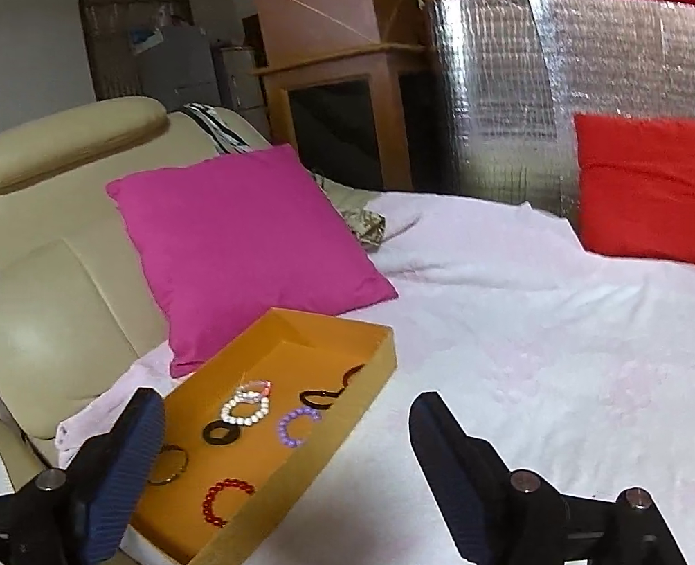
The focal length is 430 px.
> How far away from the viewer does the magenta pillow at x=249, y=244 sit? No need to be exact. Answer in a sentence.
The depth is 26in.
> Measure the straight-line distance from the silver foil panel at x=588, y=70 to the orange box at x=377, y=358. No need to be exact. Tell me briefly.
Around 38in, point to point.
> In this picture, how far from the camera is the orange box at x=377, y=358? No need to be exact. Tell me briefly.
Depth: 20in.
